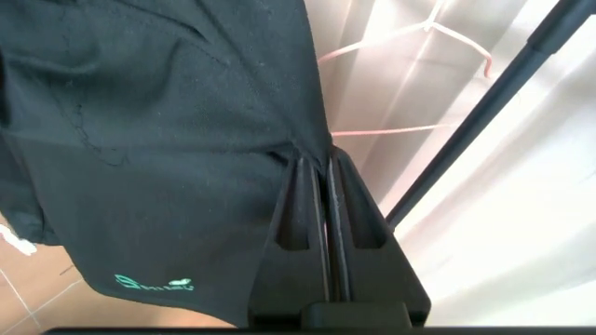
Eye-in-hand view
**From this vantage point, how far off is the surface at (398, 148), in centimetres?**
71.2 centimetres

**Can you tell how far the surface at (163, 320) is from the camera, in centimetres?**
106.0 centimetres

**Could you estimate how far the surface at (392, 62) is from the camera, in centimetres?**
61.6 centimetres

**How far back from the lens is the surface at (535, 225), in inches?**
23.8 inches

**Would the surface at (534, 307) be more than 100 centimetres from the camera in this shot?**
nope

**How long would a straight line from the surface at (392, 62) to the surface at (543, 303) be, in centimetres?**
65.5 centimetres

